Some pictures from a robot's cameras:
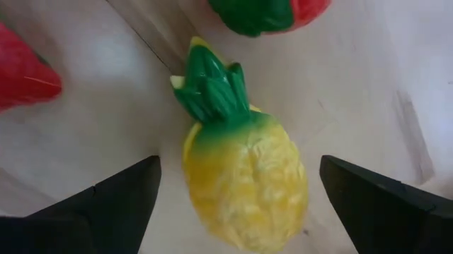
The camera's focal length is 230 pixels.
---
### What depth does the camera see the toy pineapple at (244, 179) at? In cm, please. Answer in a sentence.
The z-distance from the camera to the toy pineapple at (244, 179) is 7.4 cm.

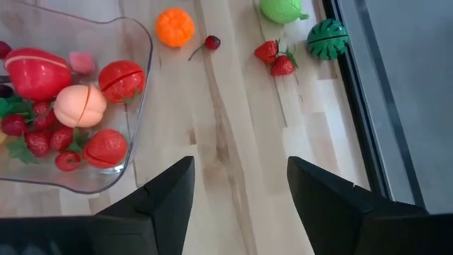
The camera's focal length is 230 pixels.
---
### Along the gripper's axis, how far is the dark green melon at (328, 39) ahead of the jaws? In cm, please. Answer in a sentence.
Looking down the gripper's axis, the fingertips are behind the dark green melon at (328, 39) by 27.7 cm.

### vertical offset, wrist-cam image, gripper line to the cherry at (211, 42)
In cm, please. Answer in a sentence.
From the hand camera's perspective, the cherry at (211, 42) is offset from the gripper centerline by 5.2 cm up.

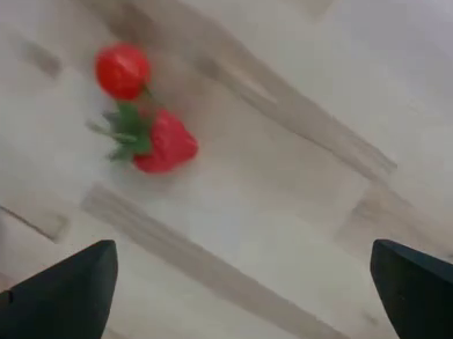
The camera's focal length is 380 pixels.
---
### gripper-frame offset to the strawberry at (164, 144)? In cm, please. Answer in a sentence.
The three-part move needed to put the fingertips on the strawberry at (164, 144) is 3.6 cm left, 1.5 cm up and 7.5 cm forward.

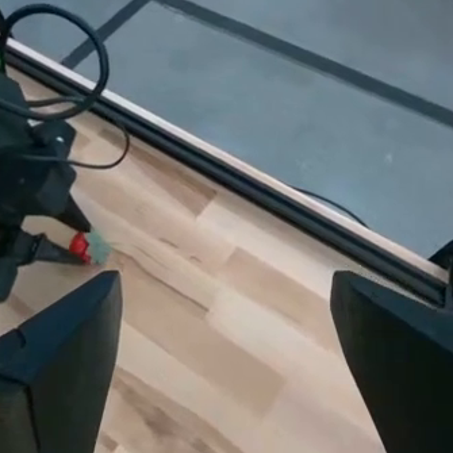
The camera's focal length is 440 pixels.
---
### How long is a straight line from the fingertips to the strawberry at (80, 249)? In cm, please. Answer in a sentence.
The distance separating the strawberry at (80, 249) from the fingertips is 36.1 cm.

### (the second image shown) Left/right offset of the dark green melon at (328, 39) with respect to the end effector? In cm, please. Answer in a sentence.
Seen from the wrist camera, the dark green melon at (328, 39) is offset from the fingertips by 14.5 cm right.

